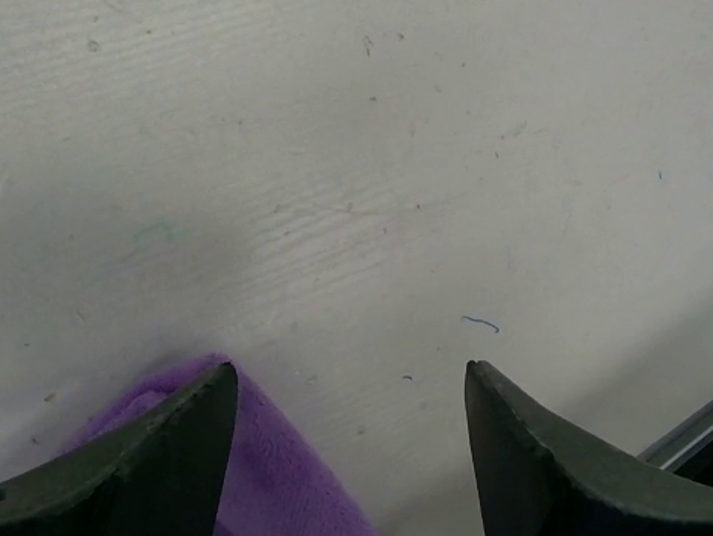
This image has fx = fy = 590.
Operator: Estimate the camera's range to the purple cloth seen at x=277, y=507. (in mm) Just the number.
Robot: 199
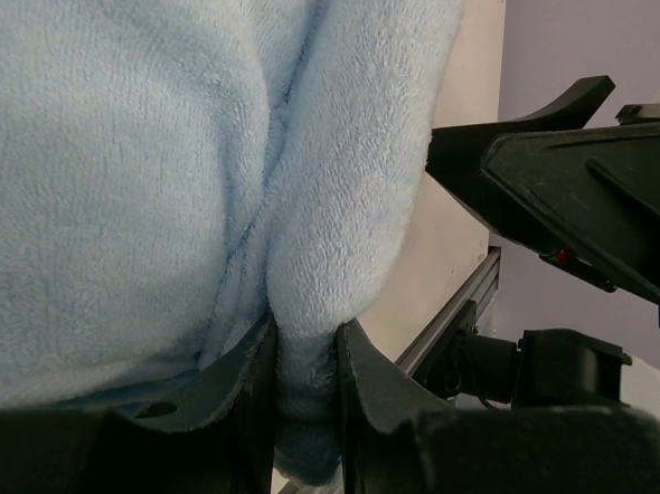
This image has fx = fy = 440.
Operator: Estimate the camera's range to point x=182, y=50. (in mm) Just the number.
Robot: 111
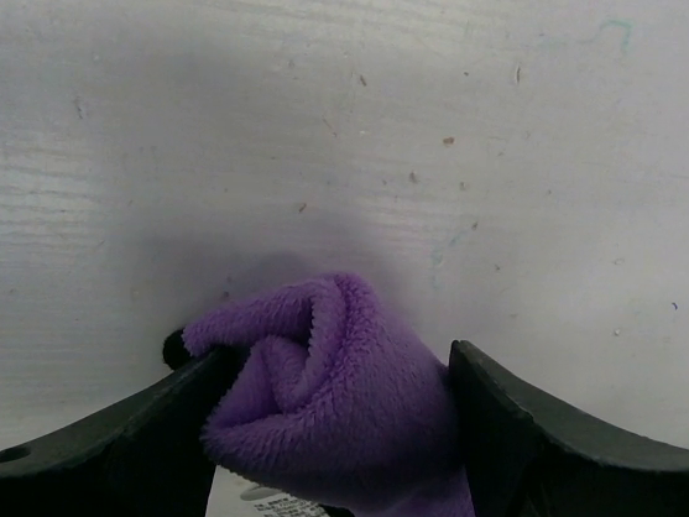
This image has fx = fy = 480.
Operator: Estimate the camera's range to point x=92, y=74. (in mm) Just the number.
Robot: 119
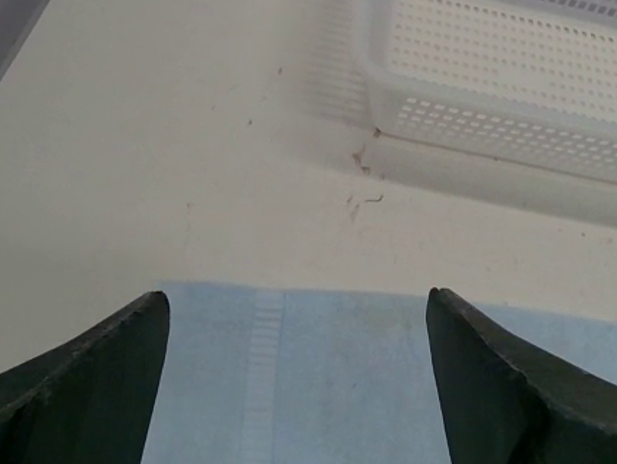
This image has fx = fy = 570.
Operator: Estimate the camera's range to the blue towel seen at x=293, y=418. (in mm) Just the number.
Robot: 365
